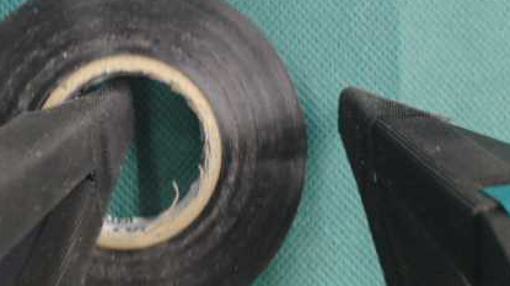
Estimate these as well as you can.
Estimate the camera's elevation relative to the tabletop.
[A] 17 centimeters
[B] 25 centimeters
[A] 17 centimeters
